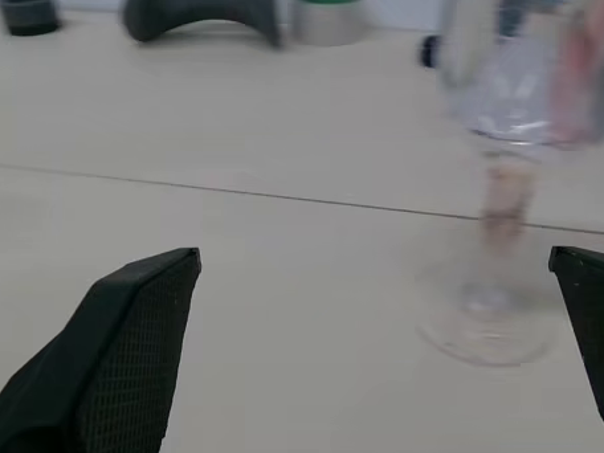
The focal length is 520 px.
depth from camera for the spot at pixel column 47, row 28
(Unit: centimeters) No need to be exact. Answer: Roughly 59 centimeters from the viewpoint.
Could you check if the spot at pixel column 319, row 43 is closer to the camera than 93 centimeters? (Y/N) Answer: Y
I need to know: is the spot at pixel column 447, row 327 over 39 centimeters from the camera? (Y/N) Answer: N
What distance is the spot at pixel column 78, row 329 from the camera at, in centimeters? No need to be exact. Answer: Somewhere near 7 centimeters.
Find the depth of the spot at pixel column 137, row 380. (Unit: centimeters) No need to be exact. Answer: Its depth is about 7 centimeters.
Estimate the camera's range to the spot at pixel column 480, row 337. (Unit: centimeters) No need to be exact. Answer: Somewhere near 22 centimeters.
